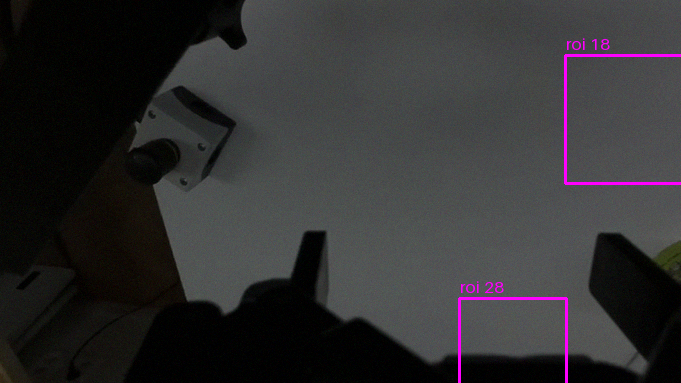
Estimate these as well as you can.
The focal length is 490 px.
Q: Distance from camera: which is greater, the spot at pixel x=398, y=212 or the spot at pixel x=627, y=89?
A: spot at pixel x=398, y=212
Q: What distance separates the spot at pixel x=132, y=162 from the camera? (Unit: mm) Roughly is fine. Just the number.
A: 475
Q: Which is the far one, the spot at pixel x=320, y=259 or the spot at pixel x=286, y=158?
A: spot at pixel x=286, y=158
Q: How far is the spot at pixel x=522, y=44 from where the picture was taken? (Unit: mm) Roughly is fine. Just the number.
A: 439
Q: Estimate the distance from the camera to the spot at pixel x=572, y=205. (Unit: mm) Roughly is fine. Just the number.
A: 494
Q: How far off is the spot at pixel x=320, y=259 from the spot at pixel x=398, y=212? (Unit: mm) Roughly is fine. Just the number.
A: 413
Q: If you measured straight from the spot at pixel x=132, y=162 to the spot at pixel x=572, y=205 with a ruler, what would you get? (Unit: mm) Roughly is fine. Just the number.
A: 436
